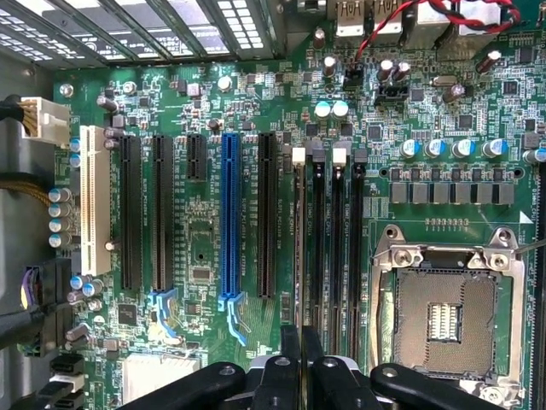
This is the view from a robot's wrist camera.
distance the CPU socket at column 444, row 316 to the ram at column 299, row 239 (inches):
3.4
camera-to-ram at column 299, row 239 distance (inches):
7.3
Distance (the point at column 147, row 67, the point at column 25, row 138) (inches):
3.3
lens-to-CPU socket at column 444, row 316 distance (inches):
7.0
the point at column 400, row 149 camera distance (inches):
7.0
